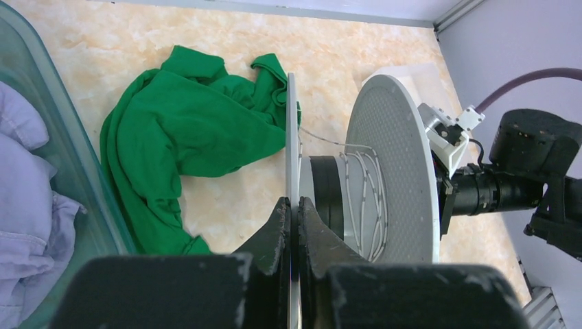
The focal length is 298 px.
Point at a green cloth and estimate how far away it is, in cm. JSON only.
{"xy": [192, 131], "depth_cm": 36.2}
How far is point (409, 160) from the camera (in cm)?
15.1
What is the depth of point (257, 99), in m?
0.45
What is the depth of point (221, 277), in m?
0.03
